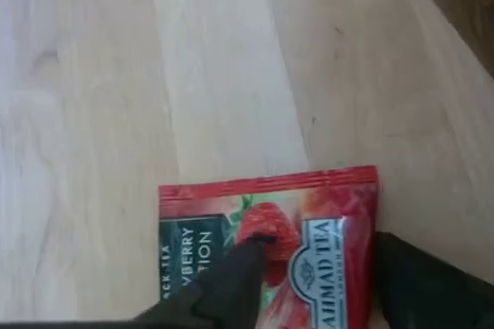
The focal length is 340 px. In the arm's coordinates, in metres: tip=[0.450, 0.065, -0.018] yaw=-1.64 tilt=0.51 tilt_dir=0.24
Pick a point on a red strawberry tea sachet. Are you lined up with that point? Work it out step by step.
Red strawberry tea sachet: pixel (312, 207)
Going straight down, the gripper lands at: (314, 243)
Offset right in the image ≈ 0.001 m
Offset up in the image ≈ 0.009 m
Image right, in the arm's axes = (cos(yaw), sin(yaw)) = (cos(-1.64), sin(-1.64)) = (-0.069, -0.998)
Image up, in the arm's axes = (-sin(yaw), cos(yaw)) = (0.998, -0.069)
Move = offset right · image right + offset up · image up = 0.001 · (-0.069, -0.998) + 0.009 · (0.998, -0.069) = (0.009, -0.002) m
New position = tip + move = (0.450, 0.065) + (0.009, -0.002) = (0.459, 0.063) m
Length of the move = √(0.009² + (-0.002)²) = 0.009 m
Lined up (within 0.02 m)? 0.009 < 0.02, so yes
